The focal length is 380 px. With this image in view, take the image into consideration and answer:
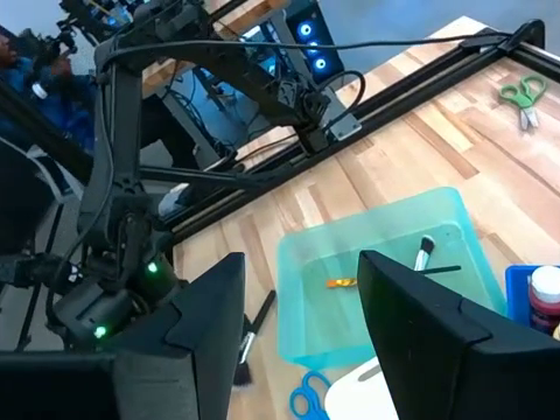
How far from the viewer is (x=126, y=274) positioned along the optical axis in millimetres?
387

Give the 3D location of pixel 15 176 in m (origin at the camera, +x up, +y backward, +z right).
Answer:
(0.275, -3.084, -2.191)

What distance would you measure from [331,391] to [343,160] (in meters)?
0.427

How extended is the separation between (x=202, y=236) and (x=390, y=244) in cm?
37.3

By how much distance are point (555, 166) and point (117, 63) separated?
56.2cm

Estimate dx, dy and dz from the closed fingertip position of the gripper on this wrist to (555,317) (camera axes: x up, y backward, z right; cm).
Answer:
(-8.3, -24.7, 24.9)

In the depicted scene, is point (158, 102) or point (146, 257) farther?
point (158, 102)

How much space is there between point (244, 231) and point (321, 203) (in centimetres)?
15.5

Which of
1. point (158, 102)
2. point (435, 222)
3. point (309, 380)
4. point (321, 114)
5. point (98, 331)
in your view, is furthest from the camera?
point (158, 102)

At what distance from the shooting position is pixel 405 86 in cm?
72.5

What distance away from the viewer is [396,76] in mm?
778

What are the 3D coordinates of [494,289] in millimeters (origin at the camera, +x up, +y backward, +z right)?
(-88, -422, 236)

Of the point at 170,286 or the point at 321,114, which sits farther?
the point at 321,114

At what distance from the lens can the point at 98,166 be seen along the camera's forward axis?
401mm

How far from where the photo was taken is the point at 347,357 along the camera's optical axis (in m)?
0.464

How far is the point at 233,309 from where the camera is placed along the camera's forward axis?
8.6 cm

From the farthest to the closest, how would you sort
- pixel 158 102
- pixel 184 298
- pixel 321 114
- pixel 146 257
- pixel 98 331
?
1. pixel 158 102
2. pixel 321 114
3. pixel 146 257
4. pixel 98 331
5. pixel 184 298

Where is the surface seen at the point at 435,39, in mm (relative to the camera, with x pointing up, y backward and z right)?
(354, -786, 323)

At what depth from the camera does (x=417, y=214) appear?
1.749ft

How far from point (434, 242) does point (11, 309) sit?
9.701ft

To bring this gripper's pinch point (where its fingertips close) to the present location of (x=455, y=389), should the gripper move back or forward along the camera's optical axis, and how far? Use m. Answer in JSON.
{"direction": "back", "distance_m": 0.043}

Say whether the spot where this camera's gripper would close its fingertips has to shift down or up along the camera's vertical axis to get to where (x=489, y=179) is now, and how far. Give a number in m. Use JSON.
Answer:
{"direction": "up", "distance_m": 0.062}

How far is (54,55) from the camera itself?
163.0 centimetres

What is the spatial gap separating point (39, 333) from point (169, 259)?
2027 millimetres

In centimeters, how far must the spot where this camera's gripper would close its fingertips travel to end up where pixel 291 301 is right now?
45.9

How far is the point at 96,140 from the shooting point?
40.7cm

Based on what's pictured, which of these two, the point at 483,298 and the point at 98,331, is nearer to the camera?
the point at 98,331
